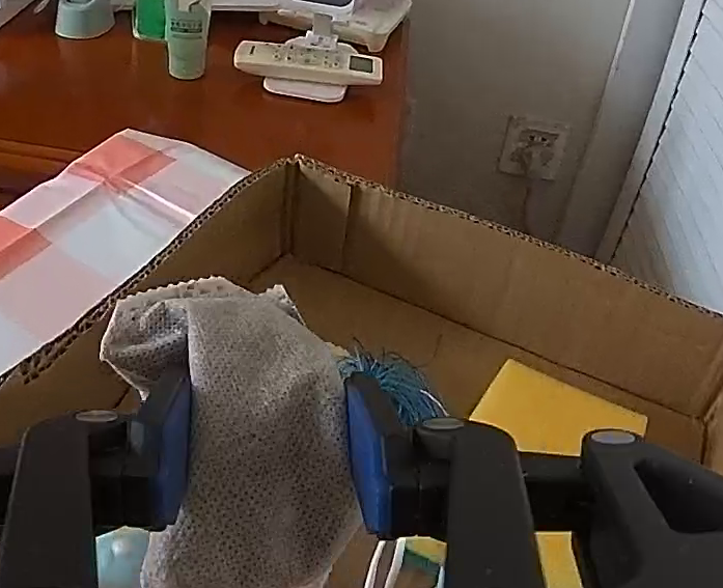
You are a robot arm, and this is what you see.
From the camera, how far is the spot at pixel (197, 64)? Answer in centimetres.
Approx. 66.8 centimetres.
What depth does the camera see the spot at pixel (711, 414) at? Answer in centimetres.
Approx. 35.0 centimetres.
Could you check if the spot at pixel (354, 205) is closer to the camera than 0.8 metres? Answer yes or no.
Yes.
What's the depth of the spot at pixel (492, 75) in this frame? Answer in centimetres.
Approx. 95.1 centimetres.
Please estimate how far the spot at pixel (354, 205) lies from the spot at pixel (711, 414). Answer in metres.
Approx. 0.206 metres.
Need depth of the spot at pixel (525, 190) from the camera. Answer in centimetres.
Approx. 105.7 centimetres.
